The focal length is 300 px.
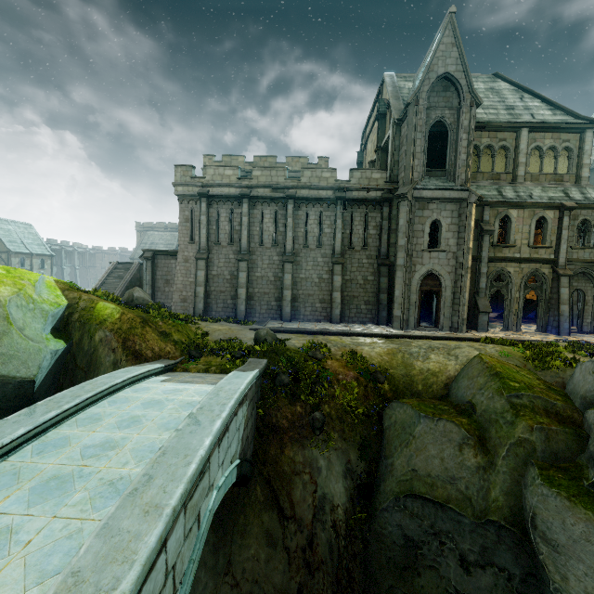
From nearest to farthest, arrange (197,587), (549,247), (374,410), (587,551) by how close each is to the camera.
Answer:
(587,551)
(197,587)
(374,410)
(549,247)

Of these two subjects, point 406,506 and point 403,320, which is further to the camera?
point 403,320

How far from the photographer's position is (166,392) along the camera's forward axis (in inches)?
305

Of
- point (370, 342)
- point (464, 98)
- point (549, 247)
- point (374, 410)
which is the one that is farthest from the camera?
point (549, 247)

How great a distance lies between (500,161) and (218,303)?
2949cm

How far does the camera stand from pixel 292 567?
8898 millimetres

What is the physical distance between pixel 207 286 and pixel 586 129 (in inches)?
1101

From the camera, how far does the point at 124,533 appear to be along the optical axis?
10.5 ft

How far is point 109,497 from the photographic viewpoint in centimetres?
408

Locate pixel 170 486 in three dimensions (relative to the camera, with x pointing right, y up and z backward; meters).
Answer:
(-1.64, -2.46, -3.85)

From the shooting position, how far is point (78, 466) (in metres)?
4.64

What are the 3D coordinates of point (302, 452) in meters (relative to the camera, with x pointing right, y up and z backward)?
(0.18, -5.45, -10.41)

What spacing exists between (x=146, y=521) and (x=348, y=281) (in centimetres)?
1901

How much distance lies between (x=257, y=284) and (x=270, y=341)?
9.47 meters

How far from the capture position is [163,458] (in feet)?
14.4

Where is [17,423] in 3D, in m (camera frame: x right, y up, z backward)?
(-4.87, -2.20, -5.16)

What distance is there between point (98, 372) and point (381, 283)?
16768 mm

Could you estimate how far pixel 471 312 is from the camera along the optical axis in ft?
65.3

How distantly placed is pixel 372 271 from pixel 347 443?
13015 mm

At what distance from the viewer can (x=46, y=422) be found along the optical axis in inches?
212

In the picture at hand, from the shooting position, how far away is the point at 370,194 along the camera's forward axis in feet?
67.8

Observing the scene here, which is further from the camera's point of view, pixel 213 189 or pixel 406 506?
pixel 213 189

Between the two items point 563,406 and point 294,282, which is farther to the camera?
point 294,282
